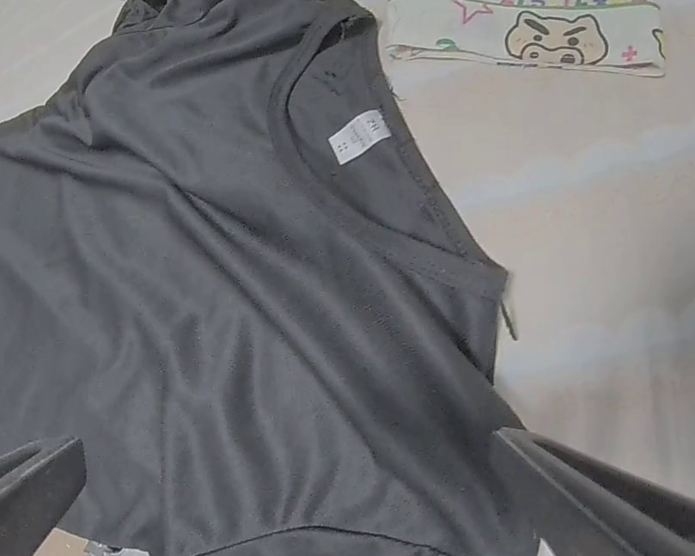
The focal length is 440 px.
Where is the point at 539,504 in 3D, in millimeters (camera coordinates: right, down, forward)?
(40, 47, 87)

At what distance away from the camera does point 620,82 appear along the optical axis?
0.189m

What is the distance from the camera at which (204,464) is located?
206 mm

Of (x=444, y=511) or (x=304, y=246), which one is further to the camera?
(x=304, y=246)

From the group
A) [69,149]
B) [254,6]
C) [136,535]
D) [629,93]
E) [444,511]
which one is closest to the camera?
[444,511]

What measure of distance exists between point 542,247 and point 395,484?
115mm

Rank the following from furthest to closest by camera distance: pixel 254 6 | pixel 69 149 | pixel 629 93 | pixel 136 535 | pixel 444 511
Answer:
pixel 69 149
pixel 254 6
pixel 136 535
pixel 629 93
pixel 444 511

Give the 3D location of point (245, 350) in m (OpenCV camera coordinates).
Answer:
(-0.050, 0.036, 0.217)

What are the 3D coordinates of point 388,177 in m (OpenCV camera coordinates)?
(0.021, -0.049, 0.219)

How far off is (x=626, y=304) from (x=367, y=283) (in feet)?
0.359

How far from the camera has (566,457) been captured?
0.291ft

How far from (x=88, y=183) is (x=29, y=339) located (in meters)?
0.129

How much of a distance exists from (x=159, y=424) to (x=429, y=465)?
0.141 m

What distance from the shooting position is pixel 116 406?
0.235 m

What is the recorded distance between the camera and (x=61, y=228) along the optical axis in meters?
0.301

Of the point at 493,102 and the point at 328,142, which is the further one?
the point at 328,142

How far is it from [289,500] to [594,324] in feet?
0.487

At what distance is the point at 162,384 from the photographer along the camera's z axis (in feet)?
0.740

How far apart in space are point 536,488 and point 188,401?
0.177 meters

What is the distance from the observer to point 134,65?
0.312 meters

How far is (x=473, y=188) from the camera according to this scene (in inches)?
8.06

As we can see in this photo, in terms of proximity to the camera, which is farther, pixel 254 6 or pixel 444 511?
pixel 254 6

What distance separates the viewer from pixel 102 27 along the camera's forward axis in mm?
377
